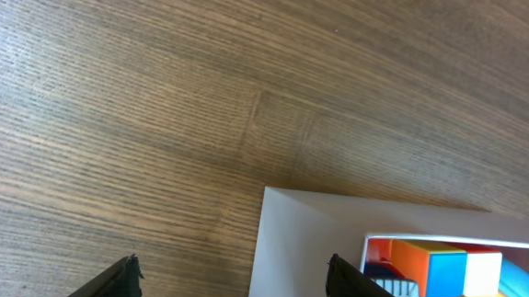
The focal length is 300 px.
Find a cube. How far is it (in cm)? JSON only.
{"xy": [430, 261], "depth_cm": 14.8}
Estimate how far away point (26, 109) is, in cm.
14.9
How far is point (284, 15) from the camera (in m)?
0.177
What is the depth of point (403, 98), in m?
0.200
